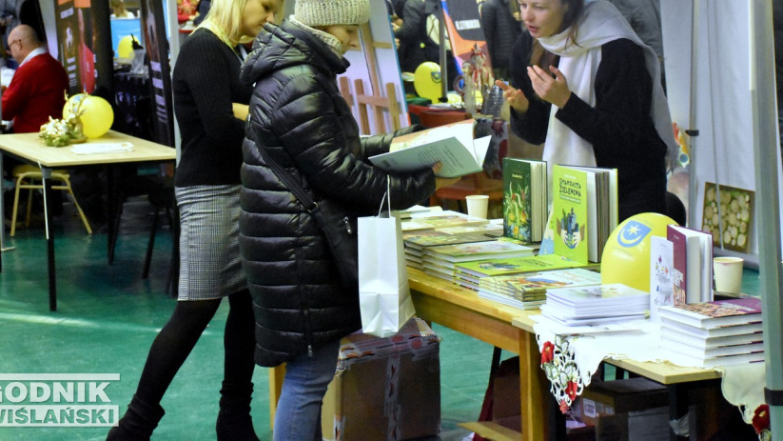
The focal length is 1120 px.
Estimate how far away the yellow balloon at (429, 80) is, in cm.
751.2
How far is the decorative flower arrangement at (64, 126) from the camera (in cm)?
638.7
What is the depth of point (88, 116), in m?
6.500
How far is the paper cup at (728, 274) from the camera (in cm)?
268.8
